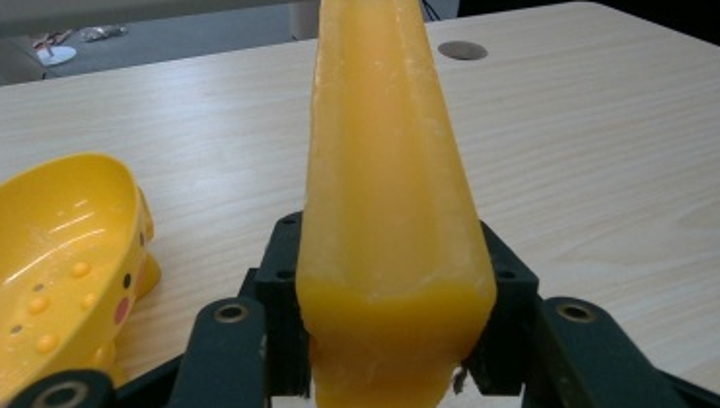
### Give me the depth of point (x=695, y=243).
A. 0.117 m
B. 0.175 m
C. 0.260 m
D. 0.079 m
C.

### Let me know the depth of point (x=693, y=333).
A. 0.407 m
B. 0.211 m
B.

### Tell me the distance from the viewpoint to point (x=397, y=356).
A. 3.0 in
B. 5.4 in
A.

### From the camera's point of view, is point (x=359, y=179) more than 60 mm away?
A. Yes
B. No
A.

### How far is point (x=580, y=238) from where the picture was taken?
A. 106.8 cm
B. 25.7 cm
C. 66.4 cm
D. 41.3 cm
B.

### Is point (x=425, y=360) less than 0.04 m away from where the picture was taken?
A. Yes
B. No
B.

